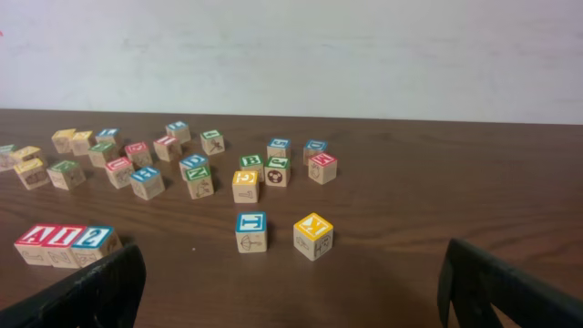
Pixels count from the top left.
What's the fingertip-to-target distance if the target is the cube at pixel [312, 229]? Something like 208mm.
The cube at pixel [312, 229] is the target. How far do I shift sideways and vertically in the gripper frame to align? It's 23mm to the right and 114mm down.
